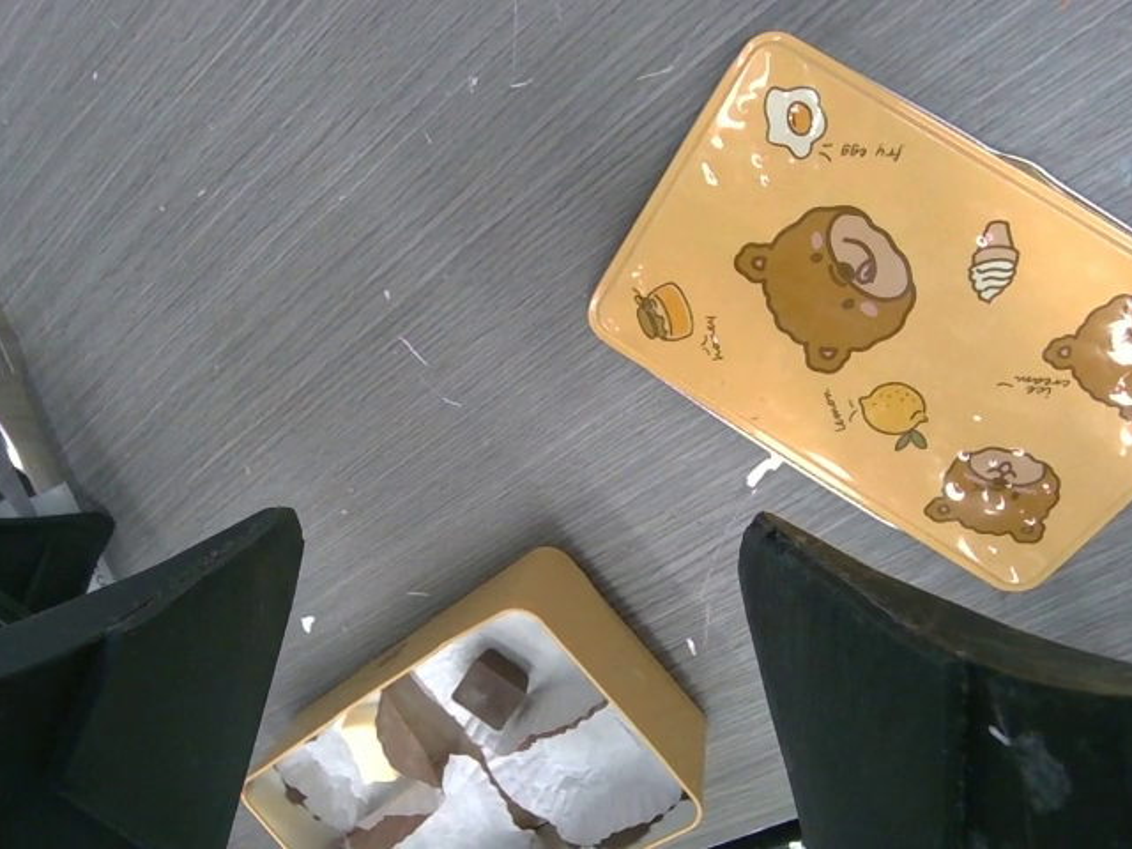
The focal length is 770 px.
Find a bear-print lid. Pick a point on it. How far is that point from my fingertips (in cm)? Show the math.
Where the fingertips would meet: at (512, 527), depth ~ 14.9 cm
Bear-print lid: at (867, 287), depth ~ 25.4 cm
Forward = object depth - fingertip depth = 25.4 - 14.9 = 10.5 cm
Right of the fingertips ~ 11.6 cm
Down from the fingertips ~ -6.7 cm
Distance = sqrt(forward**2 + right**2 + down**2) = sqrt(10.5**2 + 11.6**2 + (-6.7)**2) = 17.0 cm
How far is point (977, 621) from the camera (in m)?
0.090
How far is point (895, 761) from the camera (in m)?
0.087
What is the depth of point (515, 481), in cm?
32.3
